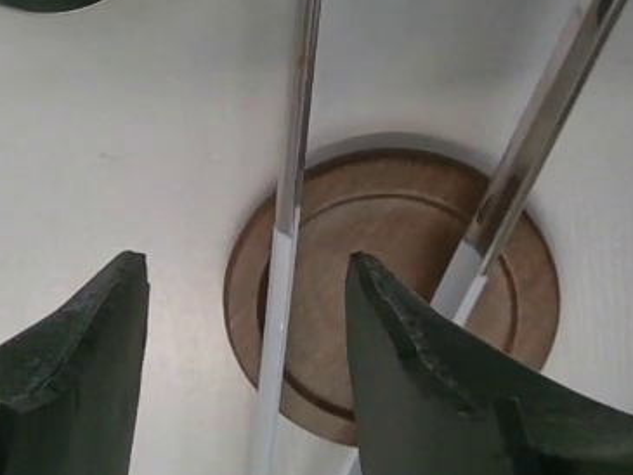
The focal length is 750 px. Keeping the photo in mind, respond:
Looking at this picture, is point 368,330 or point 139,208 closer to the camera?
point 368,330

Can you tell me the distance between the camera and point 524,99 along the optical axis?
0.188 meters

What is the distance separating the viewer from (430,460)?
0.081 metres

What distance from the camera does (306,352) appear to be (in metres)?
0.214

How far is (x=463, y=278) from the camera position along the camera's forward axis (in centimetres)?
20.0

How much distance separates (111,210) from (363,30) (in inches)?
3.31

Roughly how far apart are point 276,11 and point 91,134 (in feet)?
0.197

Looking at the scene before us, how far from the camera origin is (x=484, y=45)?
0.184m

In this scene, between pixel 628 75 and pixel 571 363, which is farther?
pixel 571 363

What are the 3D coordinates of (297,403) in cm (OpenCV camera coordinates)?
(-0.6, 4.7, 21.9)

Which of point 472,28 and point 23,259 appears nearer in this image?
point 472,28

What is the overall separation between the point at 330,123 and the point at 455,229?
0.042m

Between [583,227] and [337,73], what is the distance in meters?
0.076

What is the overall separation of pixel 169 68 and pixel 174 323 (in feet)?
0.243

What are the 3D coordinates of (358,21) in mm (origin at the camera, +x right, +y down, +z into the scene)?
(10, -53, 183)

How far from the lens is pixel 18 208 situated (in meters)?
0.206

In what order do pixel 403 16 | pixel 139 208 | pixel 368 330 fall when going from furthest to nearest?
pixel 139 208 → pixel 403 16 → pixel 368 330

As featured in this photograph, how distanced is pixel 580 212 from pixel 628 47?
4.3cm

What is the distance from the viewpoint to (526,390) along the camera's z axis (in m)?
0.086

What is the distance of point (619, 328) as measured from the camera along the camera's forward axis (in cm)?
21.1

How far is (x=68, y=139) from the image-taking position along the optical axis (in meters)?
0.197

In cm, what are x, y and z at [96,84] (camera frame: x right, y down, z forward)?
(-5.8, -4.1, 19.1)

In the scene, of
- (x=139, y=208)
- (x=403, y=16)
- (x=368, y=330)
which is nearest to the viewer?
(x=368, y=330)
